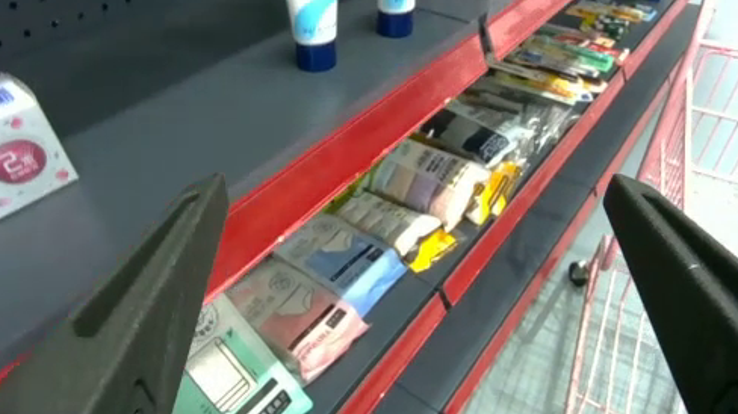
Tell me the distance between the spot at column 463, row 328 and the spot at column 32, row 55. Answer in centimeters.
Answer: approximately 96.4 cm
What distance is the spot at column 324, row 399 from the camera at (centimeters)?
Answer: approximately 63.8 cm
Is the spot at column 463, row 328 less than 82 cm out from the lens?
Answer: no
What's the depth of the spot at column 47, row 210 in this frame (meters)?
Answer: approximately 0.299 m
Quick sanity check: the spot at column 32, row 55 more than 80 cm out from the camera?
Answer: no
